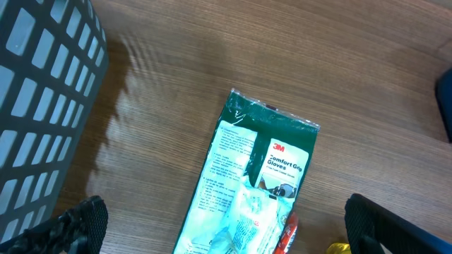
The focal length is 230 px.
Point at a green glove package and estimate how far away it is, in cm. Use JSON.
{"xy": [259, 154], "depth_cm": 29.9}
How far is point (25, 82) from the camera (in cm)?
15.0
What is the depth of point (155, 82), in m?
0.310
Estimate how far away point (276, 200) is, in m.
0.267
